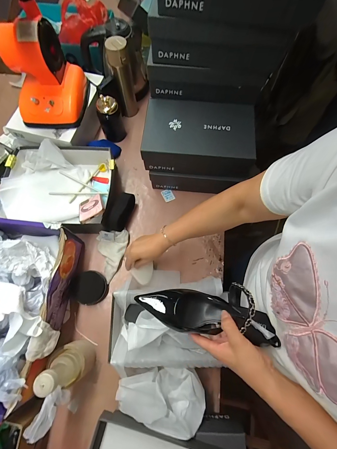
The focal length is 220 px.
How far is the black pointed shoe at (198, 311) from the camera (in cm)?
39.5
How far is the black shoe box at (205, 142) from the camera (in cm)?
61.9
